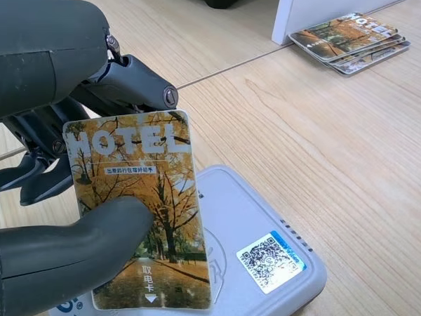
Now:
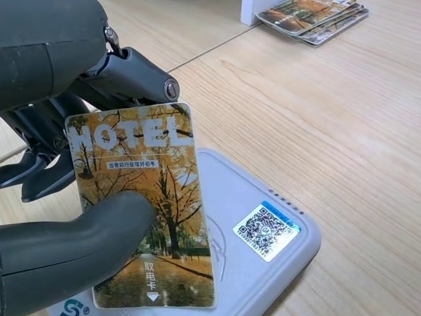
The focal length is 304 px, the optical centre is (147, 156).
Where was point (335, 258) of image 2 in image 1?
[332, 308]
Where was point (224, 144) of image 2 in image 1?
[235, 168]
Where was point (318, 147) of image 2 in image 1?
[332, 185]
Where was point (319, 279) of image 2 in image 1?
out of view
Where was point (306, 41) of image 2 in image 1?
[337, 69]
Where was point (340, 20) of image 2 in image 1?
[377, 50]
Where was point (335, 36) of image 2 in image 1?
[369, 67]
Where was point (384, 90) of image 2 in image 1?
[413, 132]
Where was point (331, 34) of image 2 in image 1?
[365, 64]
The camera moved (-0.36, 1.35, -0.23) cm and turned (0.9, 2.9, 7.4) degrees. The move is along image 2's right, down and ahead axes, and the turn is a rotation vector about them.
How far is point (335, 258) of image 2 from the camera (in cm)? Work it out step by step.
Same point in image 1: (332, 308)
Lens distortion: small
Without the rotation = (332, 308) rotated by (-0.9, -2.9, -7.4) degrees = (330, 286)
Disparity in y = 286 − 258 = 28 px
Pixels from centre = 286 − 156 = 130 px
Depth = (focal length × move down − pixels from centre × move ahead) / disparity = (304 × 1.35 − 130 × (-0.23)) / 28 = (410.4 − (-29.9)) / 28 = 440.3 / 28 = 15.7 cm
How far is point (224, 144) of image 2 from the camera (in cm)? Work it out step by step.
Same point in image 1: (235, 168)
Lens distortion: small
Without the rotation = (235, 168) rotated by (-0.9, -2.9, -7.4) degrees = (220, 162)
Disparity in y = 162 − 144 = 18 px
Pixels from centre = 162 − 156 = 6 px
Depth = (focal length × move down − pixels from centre × move ahead) / disparity = (304 × 1.35 − 6 × (-0.23)) / 18 = (410.4 − (-1.38)) / 18 = 411.78 / 18 = 22.9 cm
